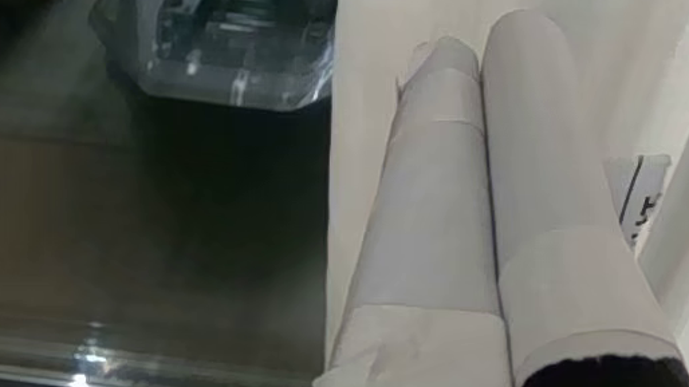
A string stretched from point 138,174 to point 101,178 would measure 1.7 inches.
The estimated depth of point 26,115 from the camera is 31.9 inches.
The straight-line distance between point 26,115 and point 46,247 is 8.1 inches.
Point 217,220 sits 34.9 inches from the camera.
Straight-line distance, point 111,226 to point 217,220: 4.8 inches.
In camera coordinates, point 111,226 has a depth of 36.4 inches.
